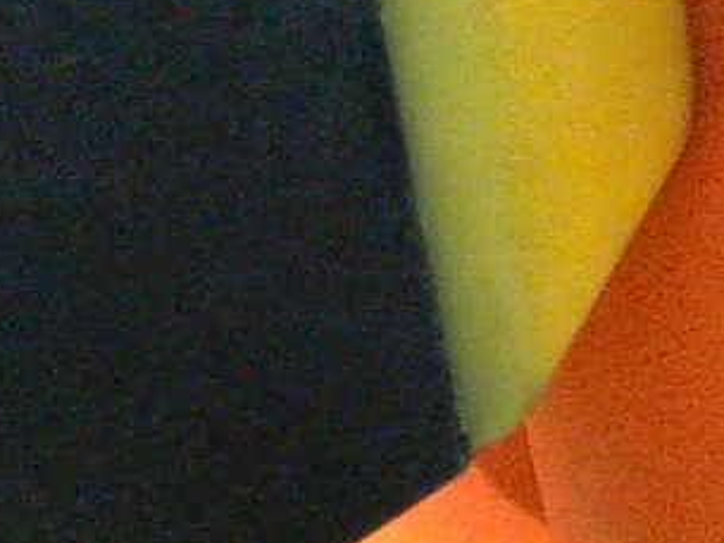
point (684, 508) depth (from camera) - 9.1 centimeters
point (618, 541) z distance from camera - 9.8 centimeters
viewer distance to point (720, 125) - 8.0 centimeters
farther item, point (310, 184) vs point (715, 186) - point (715, 186)
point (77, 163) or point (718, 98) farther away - point (718, 98)
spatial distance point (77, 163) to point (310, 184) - 1.2 centimeters
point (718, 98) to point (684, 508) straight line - 3.8 centimeters
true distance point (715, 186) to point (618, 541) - 3.9 centimeters
